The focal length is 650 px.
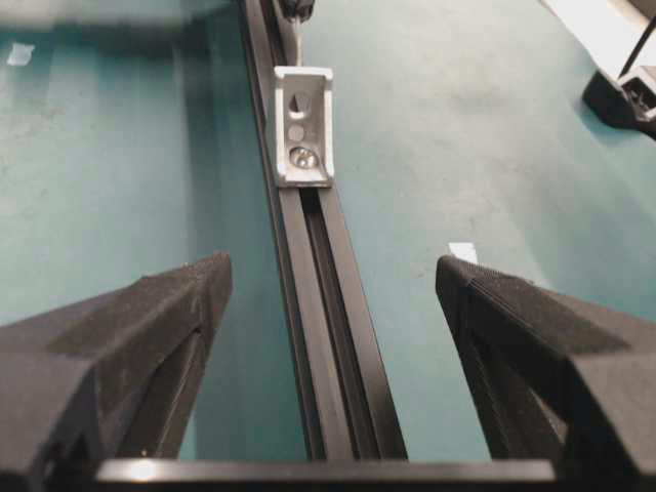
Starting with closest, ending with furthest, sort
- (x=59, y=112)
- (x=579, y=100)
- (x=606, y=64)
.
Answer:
(x=59, y=112) → (x=579, y=100) → (x=606, y=64)

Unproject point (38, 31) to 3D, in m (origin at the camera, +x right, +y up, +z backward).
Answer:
(-0.133, 0.101, -0.310)

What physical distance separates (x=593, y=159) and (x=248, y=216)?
18.0cm

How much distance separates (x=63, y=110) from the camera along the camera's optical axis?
0.273 m

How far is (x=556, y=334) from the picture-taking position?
0.100m

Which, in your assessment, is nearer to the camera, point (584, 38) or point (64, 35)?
point (64, 35)

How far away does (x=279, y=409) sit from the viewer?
19.3 centimetres

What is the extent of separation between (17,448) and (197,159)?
19.5 cm

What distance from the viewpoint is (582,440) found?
0.287ft

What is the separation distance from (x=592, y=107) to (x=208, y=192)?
221 millimetres

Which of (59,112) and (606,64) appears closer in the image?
(59,112)

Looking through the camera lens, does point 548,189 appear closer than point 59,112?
No

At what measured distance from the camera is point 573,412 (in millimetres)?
89

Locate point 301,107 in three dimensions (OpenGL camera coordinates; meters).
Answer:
(-0.005, 0.044, -0.215)

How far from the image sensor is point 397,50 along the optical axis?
1.182ft

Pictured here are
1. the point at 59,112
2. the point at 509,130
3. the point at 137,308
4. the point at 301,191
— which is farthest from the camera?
the point at 509,130

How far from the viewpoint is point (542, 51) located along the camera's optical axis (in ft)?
1.274

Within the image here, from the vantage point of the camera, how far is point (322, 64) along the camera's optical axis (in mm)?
337

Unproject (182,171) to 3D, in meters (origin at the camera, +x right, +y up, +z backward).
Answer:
(-0.053, 0.028, -0.259)

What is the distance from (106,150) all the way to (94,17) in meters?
0.105

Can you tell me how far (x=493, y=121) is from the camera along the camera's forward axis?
0.326 meters

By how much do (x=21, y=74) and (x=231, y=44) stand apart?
102mm

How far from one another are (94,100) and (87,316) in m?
0.192
